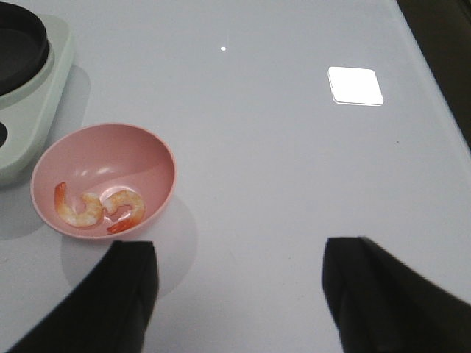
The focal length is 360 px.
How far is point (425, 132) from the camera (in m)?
0.507
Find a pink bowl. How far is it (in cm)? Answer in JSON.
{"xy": [104, 159], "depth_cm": 40.0}
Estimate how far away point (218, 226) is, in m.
0.397
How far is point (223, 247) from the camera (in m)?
0.385
